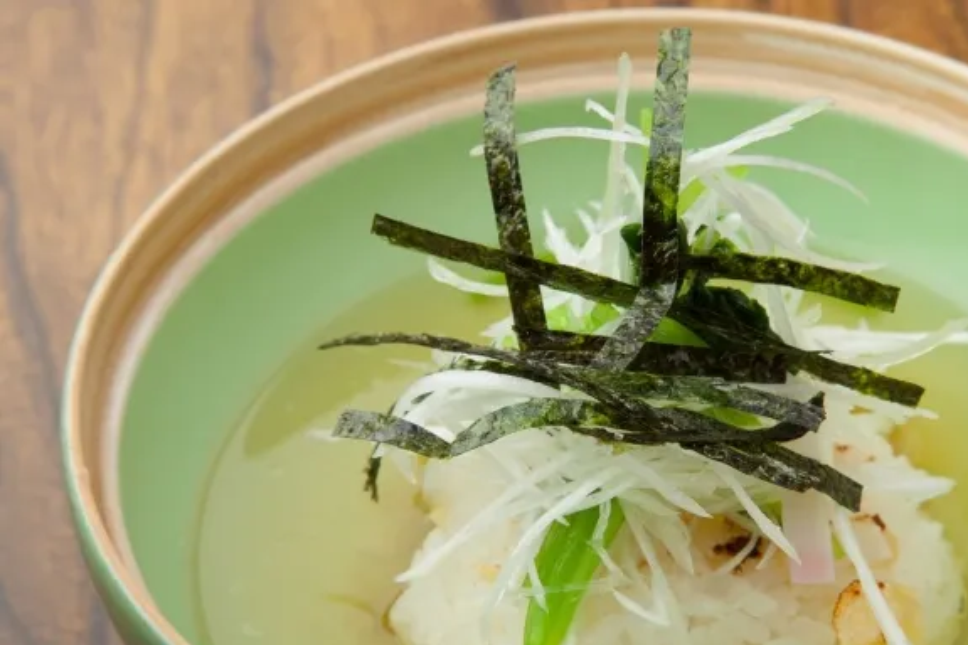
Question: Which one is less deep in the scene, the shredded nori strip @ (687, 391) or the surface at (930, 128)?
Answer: the shredded nori strip @ (687, 391)

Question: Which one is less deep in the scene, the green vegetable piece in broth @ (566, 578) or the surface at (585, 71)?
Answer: the green vegetable piece in broth @ (566, 578)

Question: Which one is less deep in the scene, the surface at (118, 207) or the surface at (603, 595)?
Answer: the surface at (603, 595)

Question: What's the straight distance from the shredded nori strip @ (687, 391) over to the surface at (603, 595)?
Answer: approximately 3.2 centimetres

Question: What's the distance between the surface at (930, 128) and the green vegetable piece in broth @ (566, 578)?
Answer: approximately 10.6 centimetres

